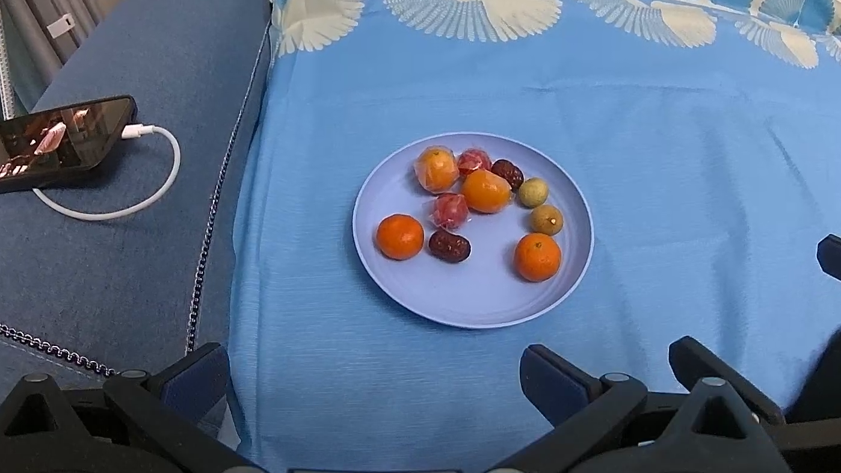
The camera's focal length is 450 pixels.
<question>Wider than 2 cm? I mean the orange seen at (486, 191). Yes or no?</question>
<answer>Yes.</answer>
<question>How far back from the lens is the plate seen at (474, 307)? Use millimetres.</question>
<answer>The plate seen at (474, 307) lies at roughly 335 mm from the camera.</answer>
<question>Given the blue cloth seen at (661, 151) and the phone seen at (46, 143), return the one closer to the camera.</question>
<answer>Of the two, the blue cloth seen at (661, 151) and the phone seen at (46, 143), the one nearest the camera is the phone.</answer>
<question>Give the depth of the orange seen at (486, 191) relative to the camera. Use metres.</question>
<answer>Along the camera's viewing axis, the orange seen at (486, 191) is 0.367 m out.</answer>
